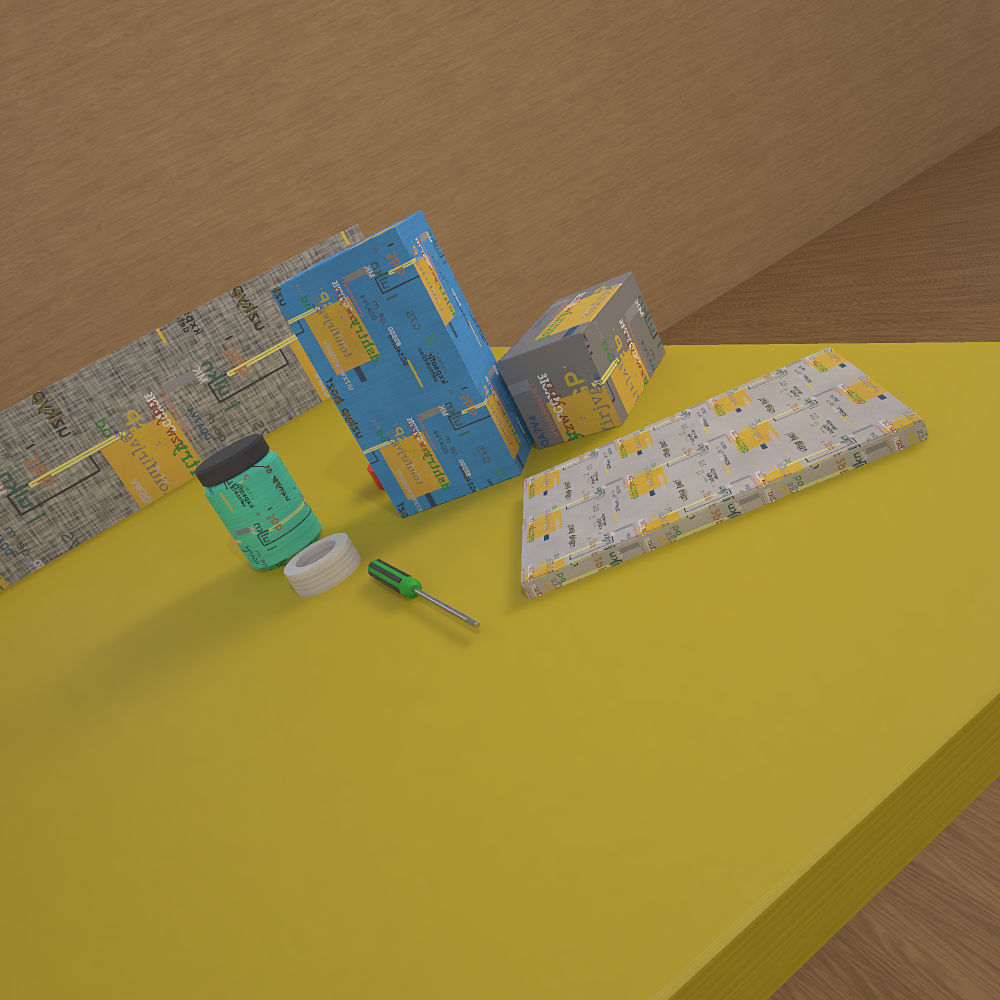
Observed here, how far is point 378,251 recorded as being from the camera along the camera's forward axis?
56.0 centimetres

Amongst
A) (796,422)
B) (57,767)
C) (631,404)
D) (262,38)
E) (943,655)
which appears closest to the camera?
(943,655)

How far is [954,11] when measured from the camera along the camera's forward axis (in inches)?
152.99

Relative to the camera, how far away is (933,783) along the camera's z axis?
257 millimetres

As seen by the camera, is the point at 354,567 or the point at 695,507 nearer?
the point at 695,507

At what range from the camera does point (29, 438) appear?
44.22 inches

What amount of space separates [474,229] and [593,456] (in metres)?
2.930

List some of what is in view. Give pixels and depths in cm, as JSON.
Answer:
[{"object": "screwdriver", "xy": [410, 587], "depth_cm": 50.8}]

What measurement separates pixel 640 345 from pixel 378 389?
20.5 cm

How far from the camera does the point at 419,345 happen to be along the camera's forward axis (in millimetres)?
584

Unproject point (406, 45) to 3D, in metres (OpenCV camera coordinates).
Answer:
(-0.331, -1.610, 3.091)

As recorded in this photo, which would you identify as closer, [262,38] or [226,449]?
[226,449]

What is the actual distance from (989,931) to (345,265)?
983mm

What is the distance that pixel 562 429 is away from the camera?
627mm

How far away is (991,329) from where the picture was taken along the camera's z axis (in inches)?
89.02

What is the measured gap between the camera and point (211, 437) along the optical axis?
121.5 centimetres

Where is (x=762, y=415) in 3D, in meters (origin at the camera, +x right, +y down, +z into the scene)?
(0.147, -0.047, 0.488)

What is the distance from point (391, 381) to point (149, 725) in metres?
0.268
